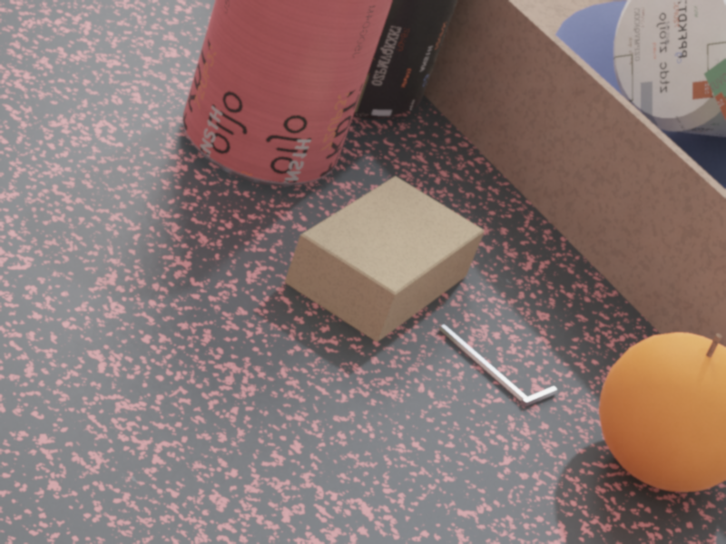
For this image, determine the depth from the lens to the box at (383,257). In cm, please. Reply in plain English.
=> About 80.4 centimeters from the camera.
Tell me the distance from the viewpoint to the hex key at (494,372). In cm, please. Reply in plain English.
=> Its depth is about 80.3 centimeters.
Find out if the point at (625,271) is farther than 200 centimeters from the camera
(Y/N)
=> N
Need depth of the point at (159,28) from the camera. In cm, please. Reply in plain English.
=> Somewhere near 95.8 centimeters.
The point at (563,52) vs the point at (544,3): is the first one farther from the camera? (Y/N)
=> N
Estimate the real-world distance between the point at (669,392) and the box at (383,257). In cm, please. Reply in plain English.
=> Straight line: 13.5 centimeters.
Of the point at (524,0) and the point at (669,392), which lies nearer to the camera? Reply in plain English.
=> The point at (669,392) is closer.
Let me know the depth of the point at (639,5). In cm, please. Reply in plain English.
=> I'd estimate 97.5 centimeters.
